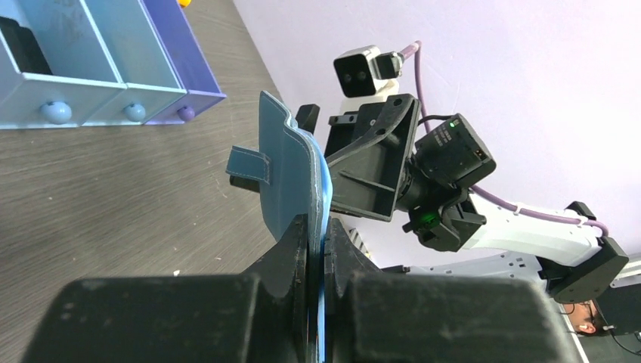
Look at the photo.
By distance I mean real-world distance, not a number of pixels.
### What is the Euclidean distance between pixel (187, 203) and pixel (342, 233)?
about 31.9 centimetres

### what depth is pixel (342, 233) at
about 11.9 centimetres

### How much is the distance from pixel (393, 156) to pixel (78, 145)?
about 28.4 centimetres

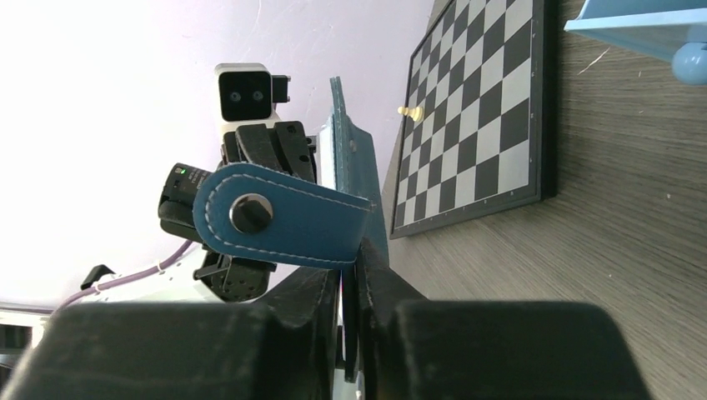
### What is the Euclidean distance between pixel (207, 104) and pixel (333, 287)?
about 69.0 centimetres

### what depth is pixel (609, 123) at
about 22.5 centimetres

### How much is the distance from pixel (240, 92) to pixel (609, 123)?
about 26.2 centimetres

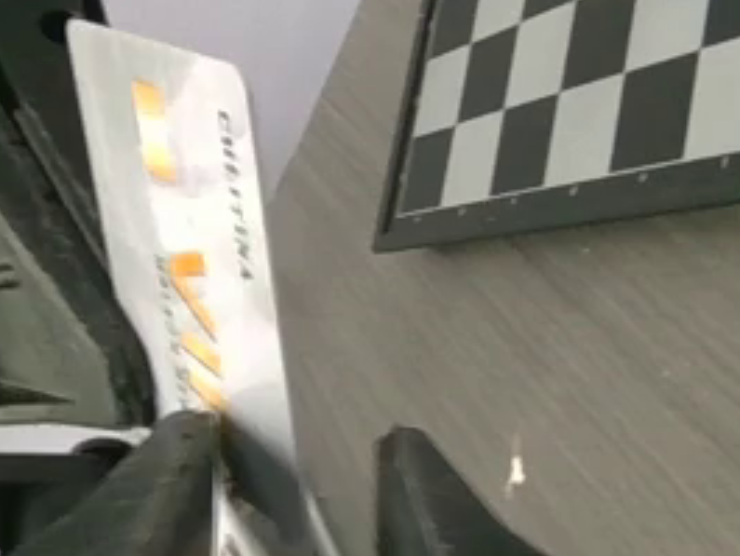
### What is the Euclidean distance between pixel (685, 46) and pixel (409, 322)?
about 19.6 centimetres

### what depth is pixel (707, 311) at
about 37.2 centimetres

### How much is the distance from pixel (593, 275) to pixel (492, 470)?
about 8.2 centimetres

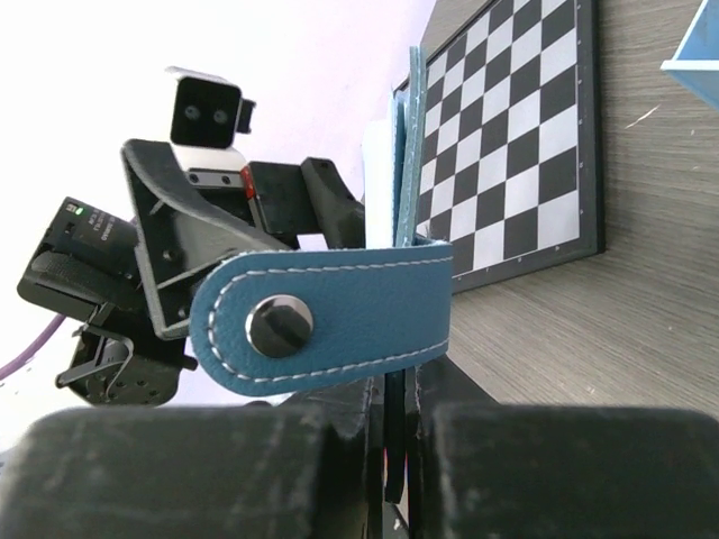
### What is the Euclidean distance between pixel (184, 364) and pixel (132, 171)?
about 16.6 centimetres

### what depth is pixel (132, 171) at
about 24.9 centimetres

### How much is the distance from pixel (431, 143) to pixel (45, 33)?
about 47.7 centimetres

